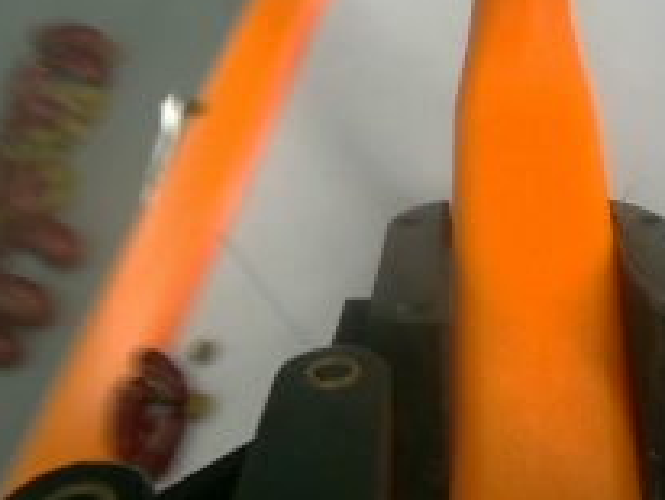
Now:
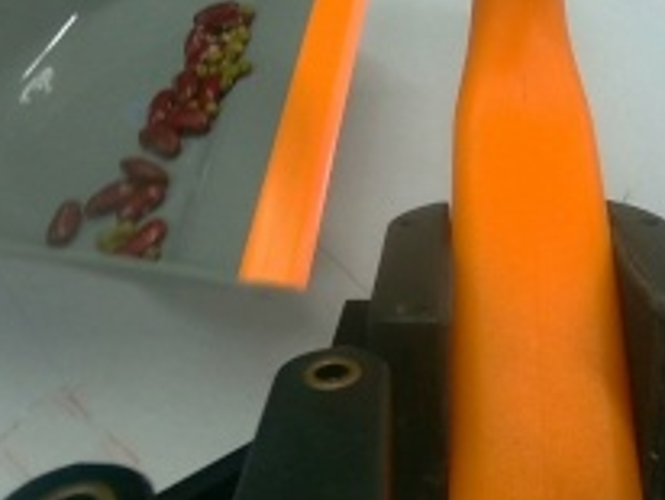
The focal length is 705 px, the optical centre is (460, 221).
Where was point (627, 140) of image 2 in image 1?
[660, 76]
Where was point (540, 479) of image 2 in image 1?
moved
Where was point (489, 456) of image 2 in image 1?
moved
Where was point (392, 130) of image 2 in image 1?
[322, 22]
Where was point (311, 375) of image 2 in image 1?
on the gripper
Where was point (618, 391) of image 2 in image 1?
on the gripper
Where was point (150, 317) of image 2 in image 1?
out of view
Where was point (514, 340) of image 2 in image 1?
moved
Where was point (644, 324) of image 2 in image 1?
on the gripper
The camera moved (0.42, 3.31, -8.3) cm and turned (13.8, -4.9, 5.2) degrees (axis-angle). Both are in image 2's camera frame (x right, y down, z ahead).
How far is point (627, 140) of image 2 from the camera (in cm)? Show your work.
Match in image 1: (660, 76)
Lens distortion: small
Without the rotation = (660, 76) rotated by (-13.8, 4.9, -5.2) degrees = (715, 226)
Shift in x = 715 - 627 = 88 px
Pixels from centre = 715 - 460 = 255 px
Depth = (focal length * move right - pixels from centre * move ahead) / shift = (705 * 0.42 - 255 * (-8.3)) / 88 = (296.1 - (-2116.5)) / 88 = 2412.6 / 88 = 27.4 cm
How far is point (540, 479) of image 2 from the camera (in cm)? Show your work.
Match in image 1: it moved, so can't triangulate
Depth by eye ~ 7.6 cm
